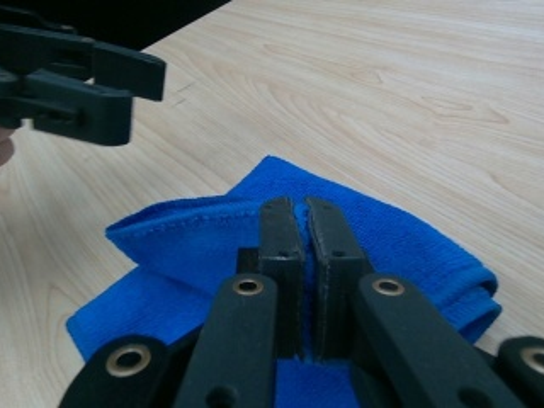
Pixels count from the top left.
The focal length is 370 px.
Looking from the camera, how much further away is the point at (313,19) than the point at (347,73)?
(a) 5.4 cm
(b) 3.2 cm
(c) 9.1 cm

c

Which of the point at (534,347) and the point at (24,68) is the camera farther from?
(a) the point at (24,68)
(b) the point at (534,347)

a

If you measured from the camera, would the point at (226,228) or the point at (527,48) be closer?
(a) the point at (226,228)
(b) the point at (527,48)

a

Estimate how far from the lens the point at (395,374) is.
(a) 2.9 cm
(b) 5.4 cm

b

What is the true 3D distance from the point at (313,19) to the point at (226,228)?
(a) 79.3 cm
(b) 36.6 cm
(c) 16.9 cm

b

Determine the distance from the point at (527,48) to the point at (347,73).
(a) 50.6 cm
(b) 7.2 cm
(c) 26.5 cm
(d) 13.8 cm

d

